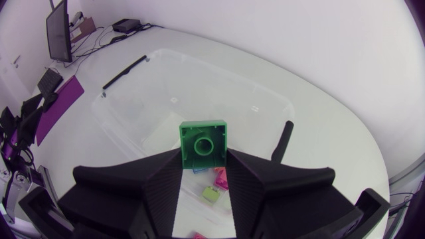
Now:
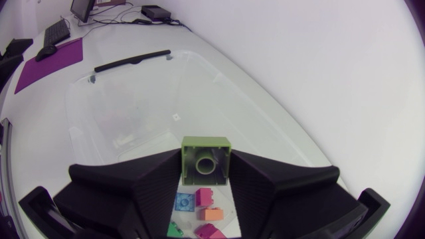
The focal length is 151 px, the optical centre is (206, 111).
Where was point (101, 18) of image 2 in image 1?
[82, 52]
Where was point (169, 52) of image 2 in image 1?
[145, 56]
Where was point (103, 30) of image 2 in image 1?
[88, 60]
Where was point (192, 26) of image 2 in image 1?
[163, 23]
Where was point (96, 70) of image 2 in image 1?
[104, 88]
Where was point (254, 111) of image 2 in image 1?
[215, 70]
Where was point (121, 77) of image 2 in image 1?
[122, 86]
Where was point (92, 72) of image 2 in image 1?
[102, 90]
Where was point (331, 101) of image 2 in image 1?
[303, 38]
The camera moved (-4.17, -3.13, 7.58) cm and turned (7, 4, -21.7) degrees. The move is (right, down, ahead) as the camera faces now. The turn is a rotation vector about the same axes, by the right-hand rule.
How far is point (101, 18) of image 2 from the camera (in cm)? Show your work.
In image 1: (82, 52)
Lens distortion: too large to triangulate
Depth by eye: about 64.9 cm
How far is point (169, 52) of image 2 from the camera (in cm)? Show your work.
In image 1: (145, 56)
Lens distortion: too large to triangulate
Depth by eye: about 19.1 cm
